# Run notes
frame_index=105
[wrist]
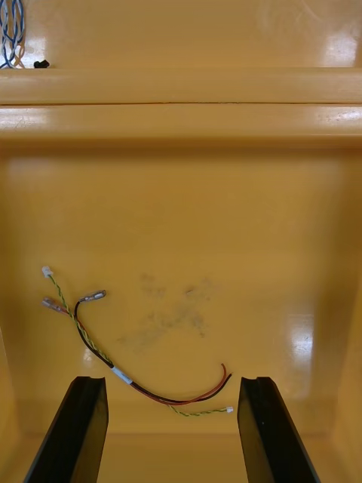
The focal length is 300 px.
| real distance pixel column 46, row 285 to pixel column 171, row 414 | 16.6 cm. |
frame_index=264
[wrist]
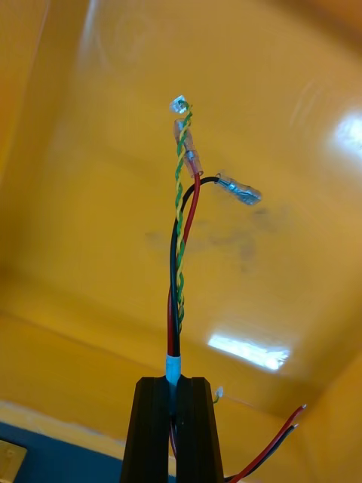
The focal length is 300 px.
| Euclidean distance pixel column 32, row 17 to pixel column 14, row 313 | 19.3 cm. |
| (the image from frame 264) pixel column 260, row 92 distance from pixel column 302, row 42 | 3.3 cm. |
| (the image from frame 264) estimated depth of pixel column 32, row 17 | 15.6 cm. |
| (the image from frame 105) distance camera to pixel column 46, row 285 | 24.0 cm. |
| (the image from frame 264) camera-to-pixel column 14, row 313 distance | 22.5 cm. |
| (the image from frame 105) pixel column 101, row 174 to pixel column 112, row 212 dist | 2.8 cm. |
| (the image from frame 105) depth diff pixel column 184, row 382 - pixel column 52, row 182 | 5.2 cm. |
